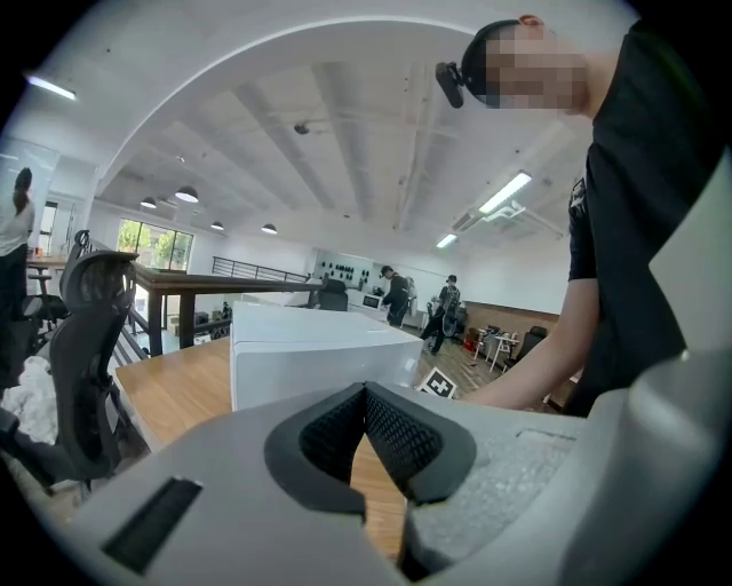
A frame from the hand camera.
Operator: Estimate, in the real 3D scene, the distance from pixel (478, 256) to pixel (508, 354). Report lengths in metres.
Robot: 3.16 meters
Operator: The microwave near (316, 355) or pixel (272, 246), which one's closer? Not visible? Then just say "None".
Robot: The microwave near (316, 355)
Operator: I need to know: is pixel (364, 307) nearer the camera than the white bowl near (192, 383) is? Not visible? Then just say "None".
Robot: None
